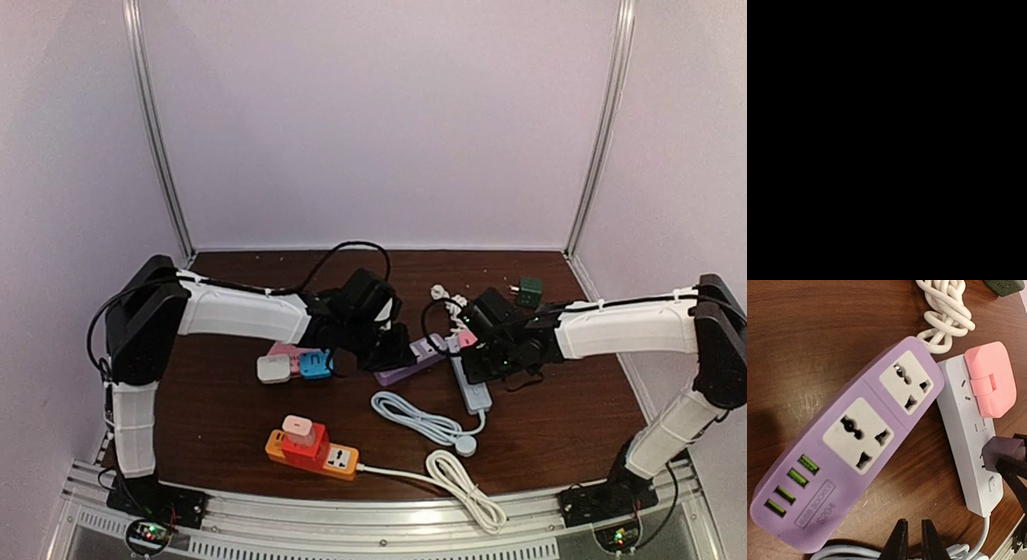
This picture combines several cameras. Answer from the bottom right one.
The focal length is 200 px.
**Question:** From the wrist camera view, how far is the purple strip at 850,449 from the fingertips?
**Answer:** 5.5cm.

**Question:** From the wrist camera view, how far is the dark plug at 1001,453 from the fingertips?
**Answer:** 10.5cm.

